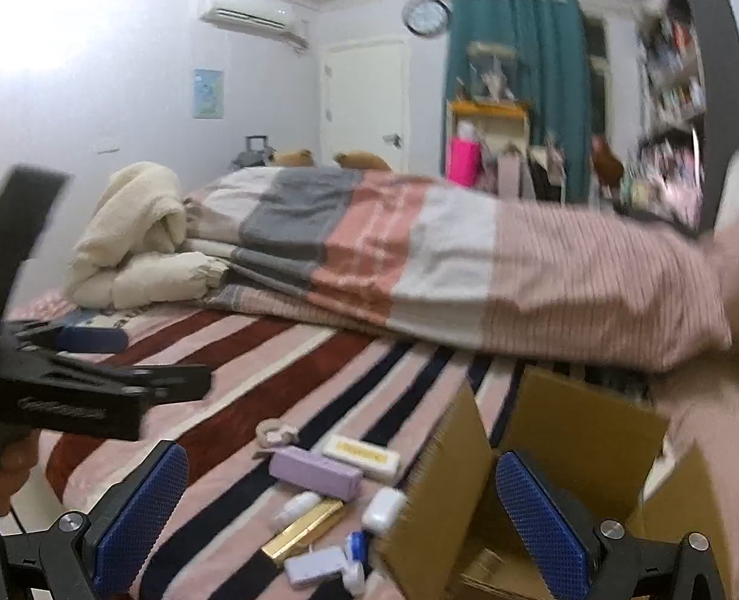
Could you work out the distance between the white adapter at [314, 565] and the gold bar at [304, 528] in m? -> approx 0.04 m
Which of the purple box at [316, 473] and pixel [268, 229] is at the front, depth-wise? -> The purple box at [316, 473], it seems.
Tell me the distance from the viewpoint to the white case at [383, 509]. (Unit: m) -> 0.30 m.
Camera-to-pixel [615, 322] range in m? -> 0.48 m or so.
How far does the white adapter at [314, 565] lie from the point of view of this shot in m? -> 0.24 m, roughly.
how far is it pixel [383, 140] to the purple box at [316, 473]
(Unit: m) -> I get 3.26 m.
Which is farther out, the open cardboard box at [439, 512] or the gold bar at [304, 528]? -> My answer is the gold bar.
